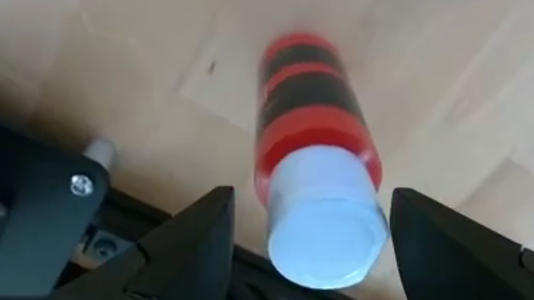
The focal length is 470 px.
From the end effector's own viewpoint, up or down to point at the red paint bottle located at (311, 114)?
up
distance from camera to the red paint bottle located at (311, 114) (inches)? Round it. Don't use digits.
five inches
